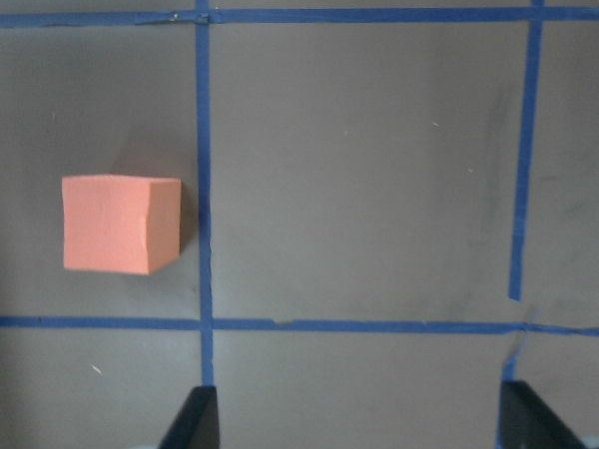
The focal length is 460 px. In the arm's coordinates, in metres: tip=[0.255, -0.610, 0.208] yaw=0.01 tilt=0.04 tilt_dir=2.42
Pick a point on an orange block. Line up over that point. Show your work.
Orange block: at (121, 219)
Where the gripper would land: (346, 280)
Error right in the image ≈ -0.146 m
Error up in the image ≈ 0.055 m
Image right, in the arm's axes = (cos(yaw), sin(yaw)) = (cos(0.01), sin(0.01)) = (1.000, 0.010)
Image up, in the arm's axes = (-sin(yaw), cos(yaw)) = (-0.010, 1.000)
Move = error right * image right + error up * image up = -0.146 * (1.000, 0.010) + 0.055 * (-0.010, 1.000) = (-0.147, 0.054) m
New position = tip + move = (0.255, -0.610) + (-0.147, 0.054) = (0.108, -0.556) m
Distance to move = sqrt((-0.147)^2 + 0.054^2) = 0.157 m
Lined up to begin with (within 0.02 m)? 0.157 >= 0.02, so no
